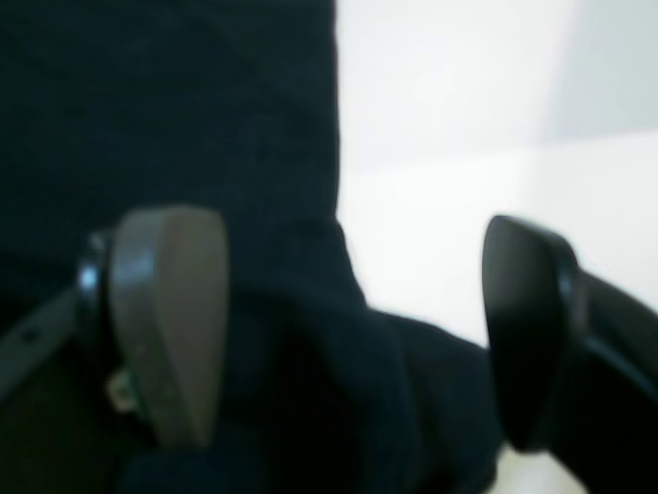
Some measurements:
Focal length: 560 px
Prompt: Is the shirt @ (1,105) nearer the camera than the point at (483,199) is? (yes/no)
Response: Yes

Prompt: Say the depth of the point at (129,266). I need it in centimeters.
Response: 8 centimeters

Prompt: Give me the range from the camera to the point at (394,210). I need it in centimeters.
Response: 19 centimeters

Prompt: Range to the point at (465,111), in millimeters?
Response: 200 millimeters

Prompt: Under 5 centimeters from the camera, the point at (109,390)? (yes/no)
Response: No

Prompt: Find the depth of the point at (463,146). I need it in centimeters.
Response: 20 centimeters

